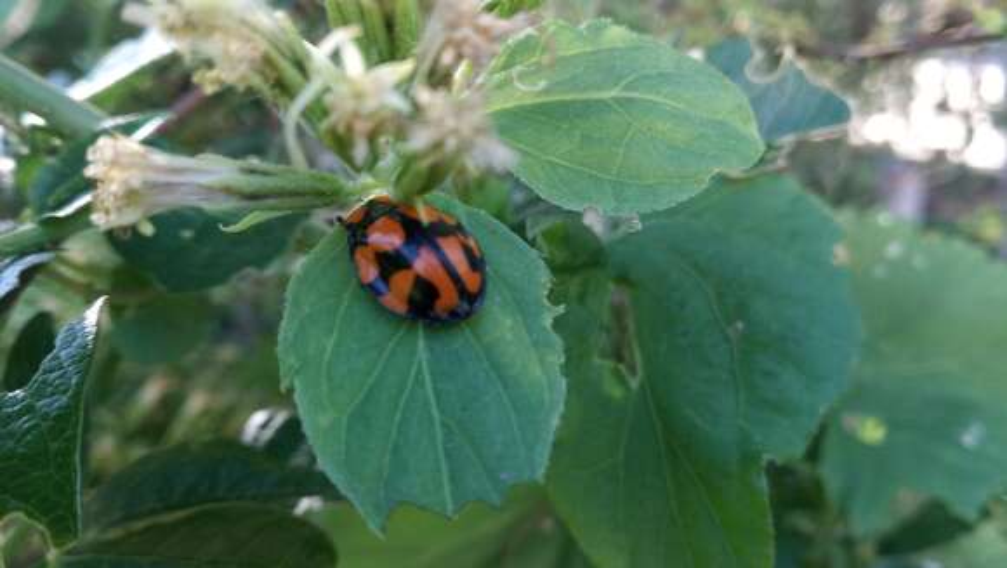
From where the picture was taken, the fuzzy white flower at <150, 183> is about sixty-five millimetres away.
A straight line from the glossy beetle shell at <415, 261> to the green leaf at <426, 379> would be six millimetres long.
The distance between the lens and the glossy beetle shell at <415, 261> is seventy millimetres.
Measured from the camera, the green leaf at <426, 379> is sixty-seven millimetres away.
